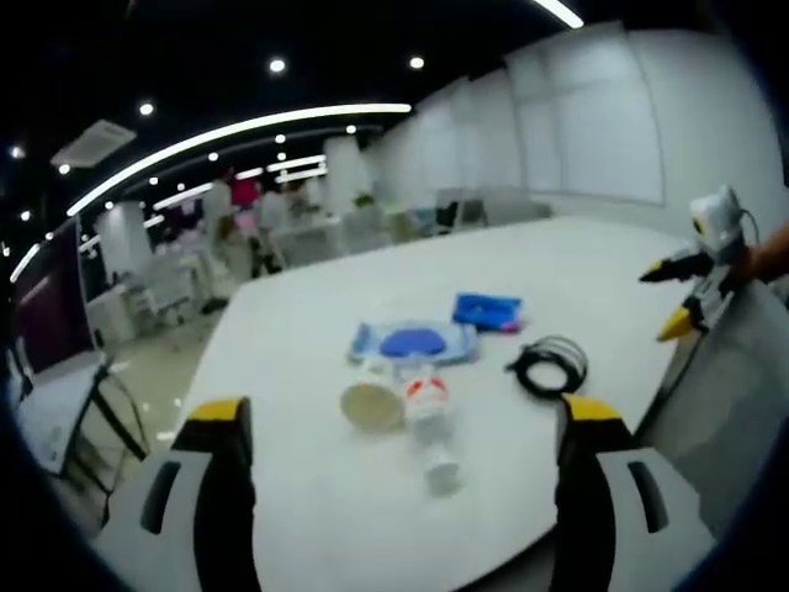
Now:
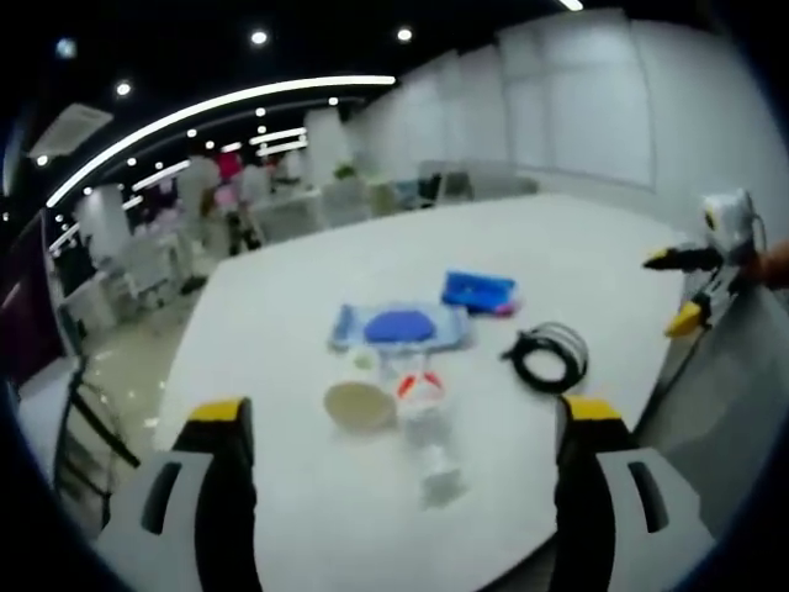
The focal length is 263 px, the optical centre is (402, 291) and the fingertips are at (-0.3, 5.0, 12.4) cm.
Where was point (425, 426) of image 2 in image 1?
[433, 425]
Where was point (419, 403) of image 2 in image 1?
[427, 403]
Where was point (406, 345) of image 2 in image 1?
[417, 358]
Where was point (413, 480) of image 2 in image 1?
[418, 475]
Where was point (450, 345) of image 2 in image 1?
[458, 359]
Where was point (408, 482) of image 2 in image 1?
[414, 478]
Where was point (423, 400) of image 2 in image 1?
[430, 400]
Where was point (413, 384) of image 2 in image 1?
[421, 388]
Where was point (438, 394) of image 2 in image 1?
[443, 396]
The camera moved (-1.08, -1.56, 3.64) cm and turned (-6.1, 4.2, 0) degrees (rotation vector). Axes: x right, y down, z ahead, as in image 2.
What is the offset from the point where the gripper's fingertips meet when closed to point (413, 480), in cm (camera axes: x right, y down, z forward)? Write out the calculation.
Match in image 1: (418, 475)
Lens distortion: significant, but it mostly cancels in the depth
Corrected for the turn = (418, 475) rotated by (6.1, -4.2, 0) degrees = (398, 436)
Disparity in y = 436 - 480 = -44 px
Pixels from centre = 436 - 291 = 145 px
Depth = (focal length * move down - pixels from centre * move ahead) / disparity = (263 * (-1.56) - 145 * 3.64) / (-44) = (-410.28 - 527.8) / (-44) = -938.08 / (-44) = 21.3 cm
Right of the camera: about 1.1 cm
Down from the camera: about 18.9 cm
Offset = (right, down, depth) - fingertips = (1.1, 18.9, 21.3) - (-0.3, 5.0, 12.4) = (1.4, 13.9, 8.9) cm
Between the fingers? no
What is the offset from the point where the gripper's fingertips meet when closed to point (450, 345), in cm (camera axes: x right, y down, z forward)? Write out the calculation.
Match in image 1: (458, 359)
Lens distortion: too large to triangulate
Depth by eye: about 37.8 cm
Right of the camera: about 7.1 cm
Down from the camera: about 8.1 cm
Offset = (right, down, depth) - fingertips = (7.1, 8.1, 37.8) - (-0.3, 5.0, 12.4) = (7.4, 3.1, 25.4) cm
Between the fingers? no
